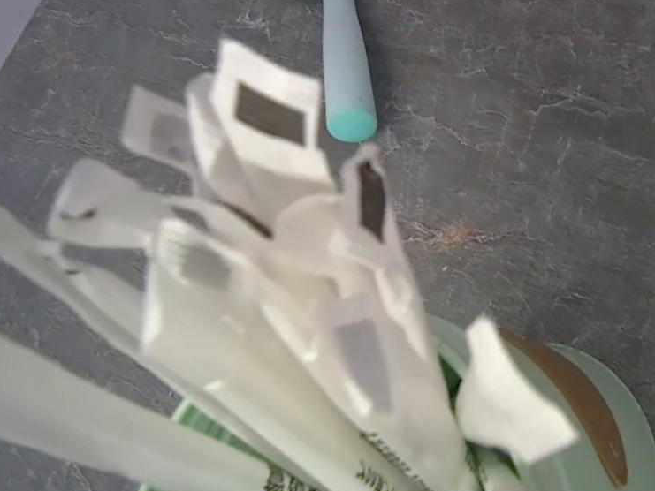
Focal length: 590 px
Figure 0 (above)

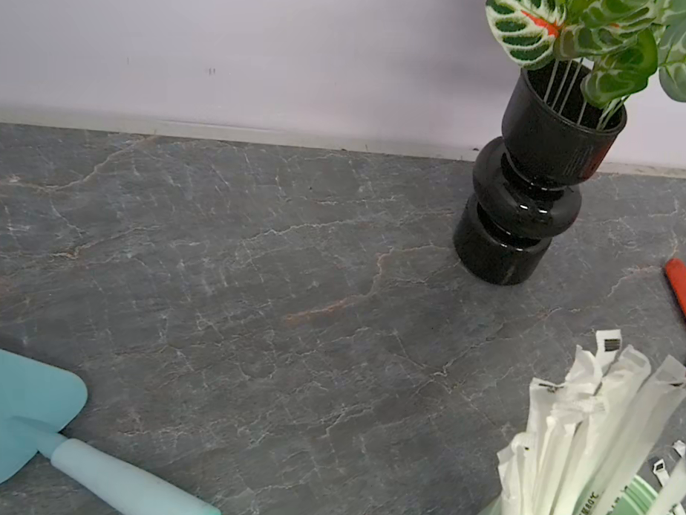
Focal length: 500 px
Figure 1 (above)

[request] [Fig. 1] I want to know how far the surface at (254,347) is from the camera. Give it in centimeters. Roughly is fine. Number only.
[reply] 41
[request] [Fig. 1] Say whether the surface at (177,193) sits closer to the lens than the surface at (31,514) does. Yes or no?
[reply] no
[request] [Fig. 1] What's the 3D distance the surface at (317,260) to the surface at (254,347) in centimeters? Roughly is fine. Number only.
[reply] 9
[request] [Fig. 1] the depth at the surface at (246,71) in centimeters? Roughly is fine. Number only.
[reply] 53
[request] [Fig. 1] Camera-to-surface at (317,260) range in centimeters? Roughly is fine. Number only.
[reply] 47
